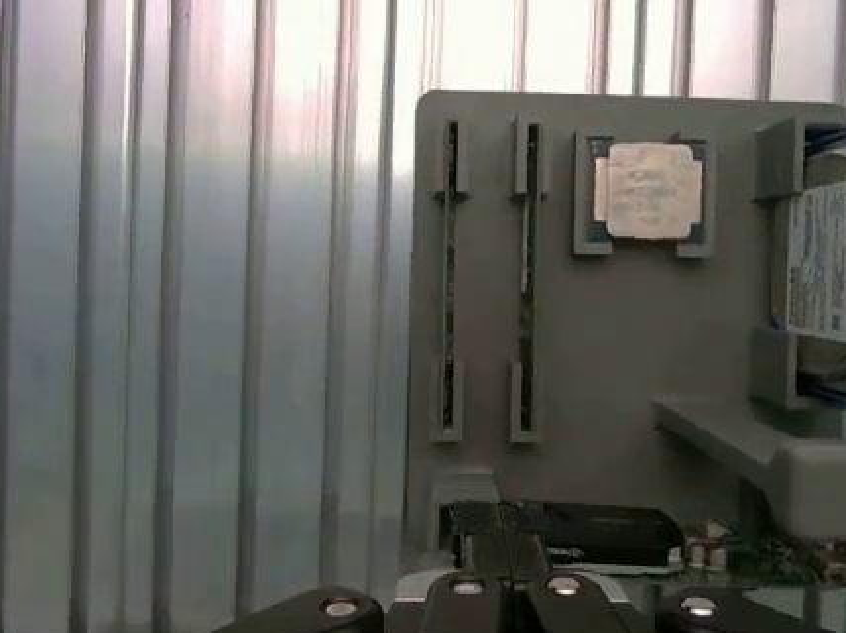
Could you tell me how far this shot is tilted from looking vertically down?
~3°
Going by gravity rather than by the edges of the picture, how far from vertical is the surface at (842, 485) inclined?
~88°
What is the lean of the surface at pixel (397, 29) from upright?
~90°
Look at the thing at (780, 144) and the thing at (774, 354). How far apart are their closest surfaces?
~6 cm
